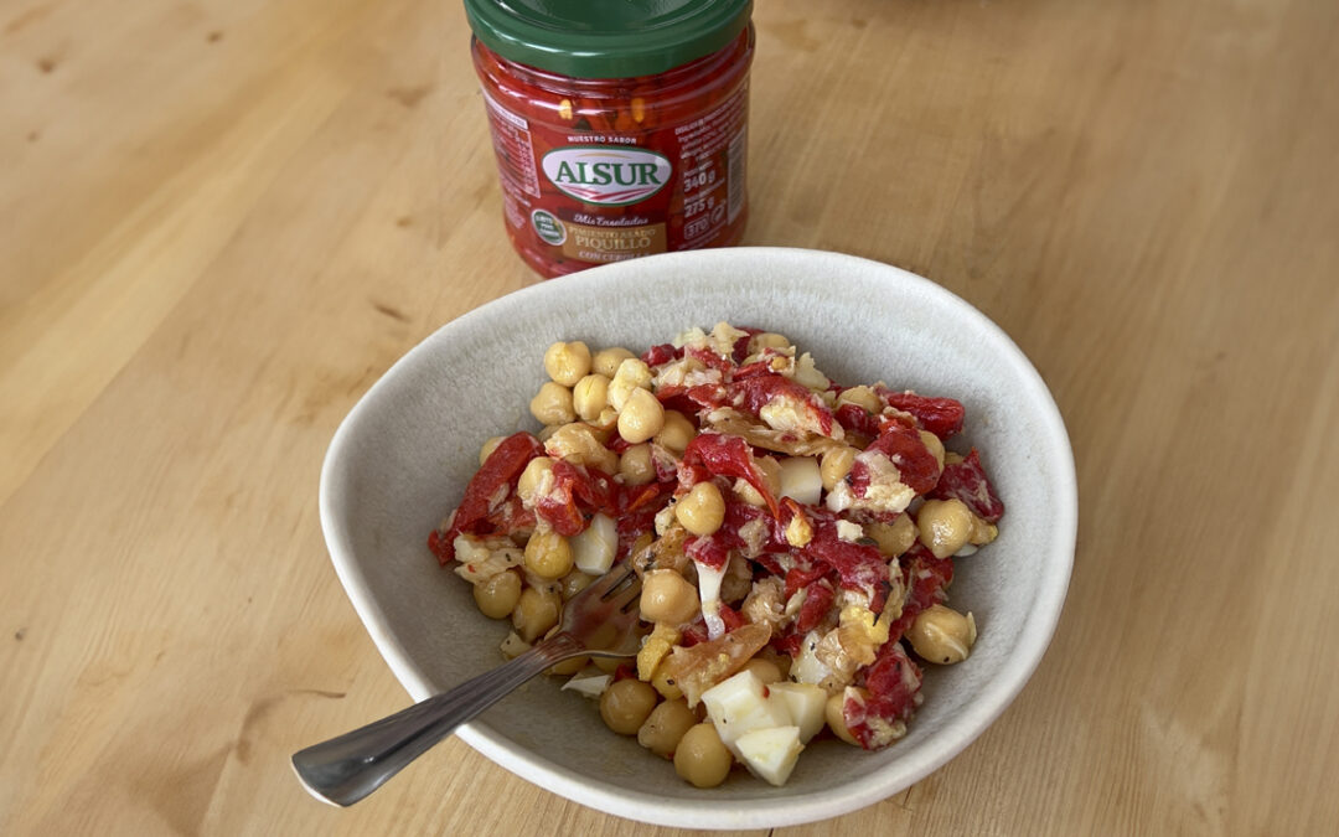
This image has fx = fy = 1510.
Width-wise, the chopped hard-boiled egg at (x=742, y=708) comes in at 2.1 cm.
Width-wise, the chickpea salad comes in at 13.7 cm.
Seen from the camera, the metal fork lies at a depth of 34.5 cm.
